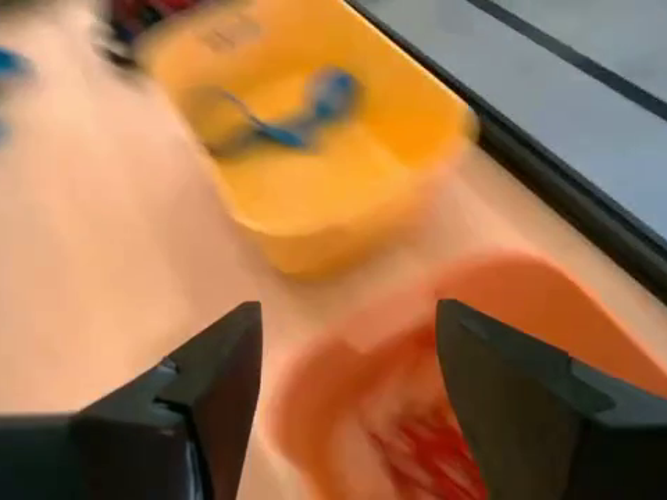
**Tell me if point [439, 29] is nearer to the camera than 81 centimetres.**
no

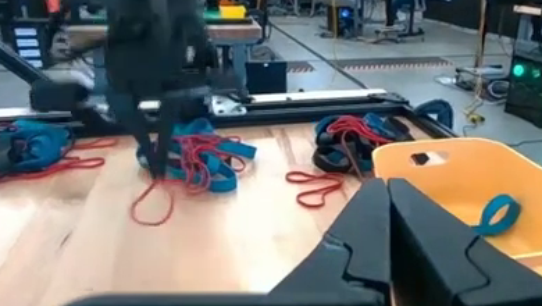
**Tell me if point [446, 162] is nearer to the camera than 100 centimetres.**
yes

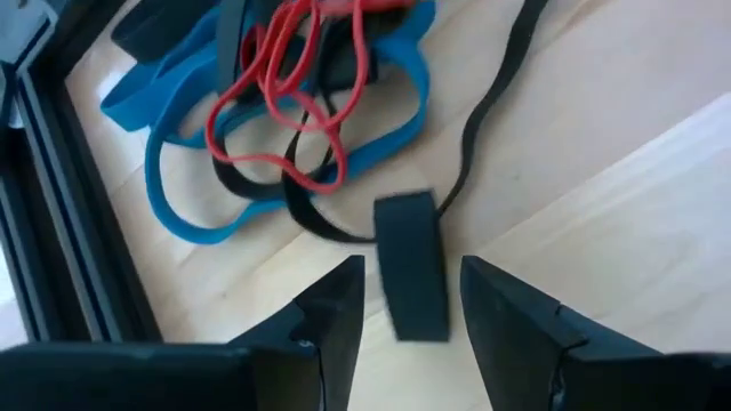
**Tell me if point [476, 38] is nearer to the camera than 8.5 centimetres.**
no

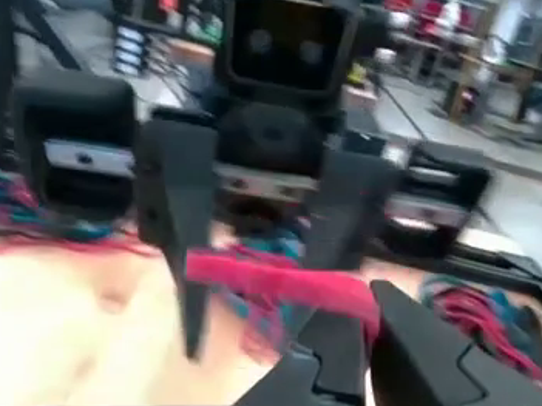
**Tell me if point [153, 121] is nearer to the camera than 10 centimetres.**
no

